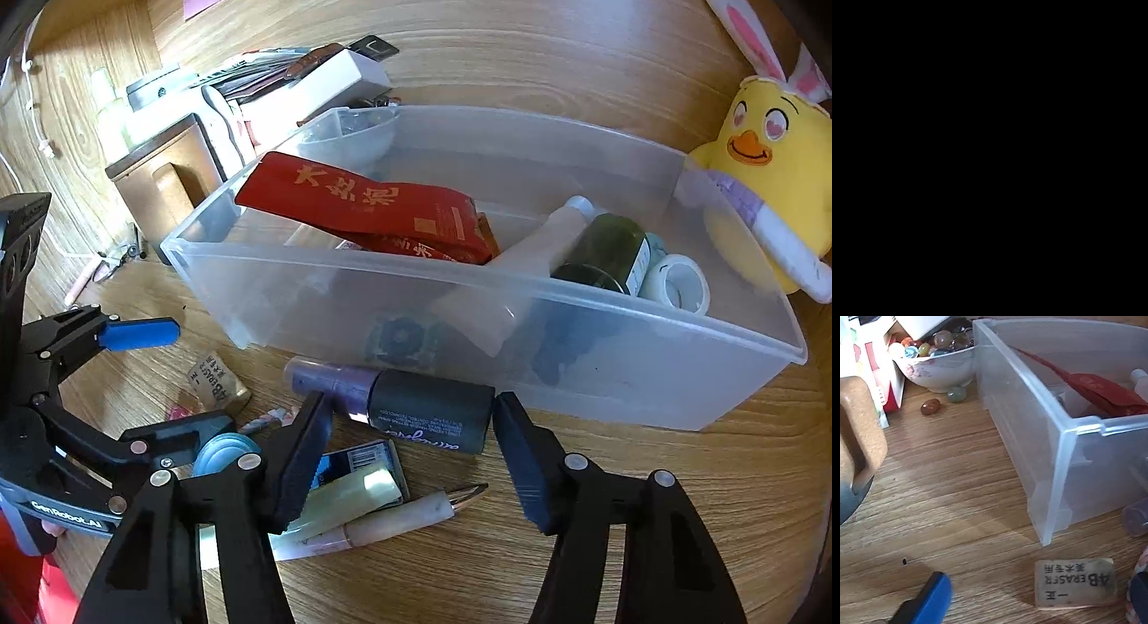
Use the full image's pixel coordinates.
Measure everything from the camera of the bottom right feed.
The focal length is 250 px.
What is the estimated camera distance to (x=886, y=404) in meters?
0.21

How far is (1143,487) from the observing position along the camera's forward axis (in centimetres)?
12.7

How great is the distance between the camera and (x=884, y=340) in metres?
0.18

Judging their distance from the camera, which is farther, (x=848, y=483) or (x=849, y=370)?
(x=849, y=370)

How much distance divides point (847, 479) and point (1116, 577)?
0.17 meters

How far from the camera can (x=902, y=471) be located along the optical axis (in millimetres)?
178

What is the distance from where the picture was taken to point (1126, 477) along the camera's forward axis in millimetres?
110

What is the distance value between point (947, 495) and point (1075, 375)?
13.1 cm

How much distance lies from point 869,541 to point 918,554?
0.125 ft

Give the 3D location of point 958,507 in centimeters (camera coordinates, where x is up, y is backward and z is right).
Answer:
(-2.3, -15.1, -2.2)

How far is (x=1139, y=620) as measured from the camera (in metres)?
0.08

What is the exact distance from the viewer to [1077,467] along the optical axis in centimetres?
8.9

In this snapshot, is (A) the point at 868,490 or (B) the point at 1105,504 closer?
(B) the point at 1105,504

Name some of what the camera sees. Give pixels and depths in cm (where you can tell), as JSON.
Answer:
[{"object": "clear plastic bin", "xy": [1065, 457]}, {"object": "eraser", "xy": [1075, 585], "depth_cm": 10.1}]

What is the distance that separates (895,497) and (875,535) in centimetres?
3.0

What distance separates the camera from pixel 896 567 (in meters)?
0.13

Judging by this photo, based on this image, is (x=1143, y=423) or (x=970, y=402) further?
(x=970, y=402)

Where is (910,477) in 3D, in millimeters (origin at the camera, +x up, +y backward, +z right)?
(-4, -173, -60)
